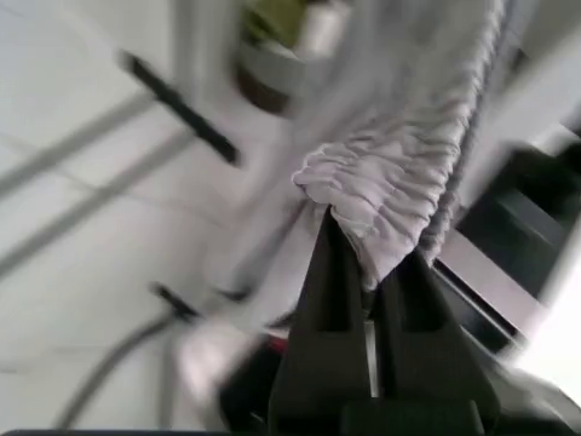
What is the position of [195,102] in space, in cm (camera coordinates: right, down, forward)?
(-25.1, -31.4, 108.5)

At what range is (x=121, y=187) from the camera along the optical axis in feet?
3.136

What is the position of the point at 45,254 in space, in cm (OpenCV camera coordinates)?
(-51.6, 7.9, 87.1)

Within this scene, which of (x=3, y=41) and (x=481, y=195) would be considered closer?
(x=481, y=195)

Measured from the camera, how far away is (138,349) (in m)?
0.842

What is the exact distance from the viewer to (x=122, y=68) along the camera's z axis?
1.070 meters

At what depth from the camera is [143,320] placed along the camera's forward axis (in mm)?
865

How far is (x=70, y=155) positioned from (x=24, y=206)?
150 mm

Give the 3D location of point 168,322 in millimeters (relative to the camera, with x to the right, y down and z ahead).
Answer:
(-260, 228, 874)

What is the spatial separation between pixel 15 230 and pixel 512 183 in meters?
0.960

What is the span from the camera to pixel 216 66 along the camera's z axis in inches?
44.97

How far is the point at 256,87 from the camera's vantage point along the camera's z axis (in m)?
1.033

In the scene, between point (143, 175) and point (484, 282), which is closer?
point (484, 282)

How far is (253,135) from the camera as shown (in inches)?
42.90

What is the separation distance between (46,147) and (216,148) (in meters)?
0.384

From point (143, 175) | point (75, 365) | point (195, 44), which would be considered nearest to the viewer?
point (75, 365)

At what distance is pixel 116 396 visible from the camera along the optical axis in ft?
2.646

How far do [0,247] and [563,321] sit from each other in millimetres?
1482

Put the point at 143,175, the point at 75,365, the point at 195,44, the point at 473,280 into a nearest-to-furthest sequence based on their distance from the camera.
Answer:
the point at 473,280, the point at 75,365, the point at 143,175, the point at 195,44

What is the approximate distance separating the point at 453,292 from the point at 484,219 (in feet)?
0.383

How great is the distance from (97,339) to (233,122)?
0.620 meters

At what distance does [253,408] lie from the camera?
60.8cm
